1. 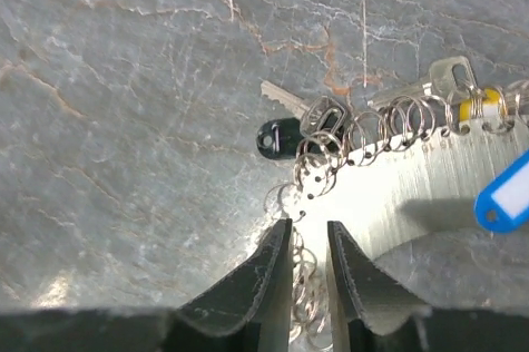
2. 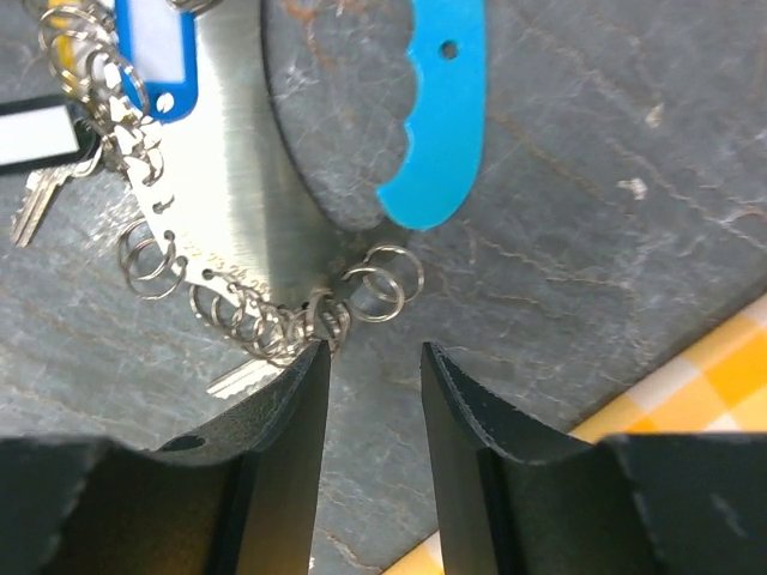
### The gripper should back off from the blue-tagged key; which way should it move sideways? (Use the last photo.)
Right.

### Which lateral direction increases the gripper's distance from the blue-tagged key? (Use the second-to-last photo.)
Left.

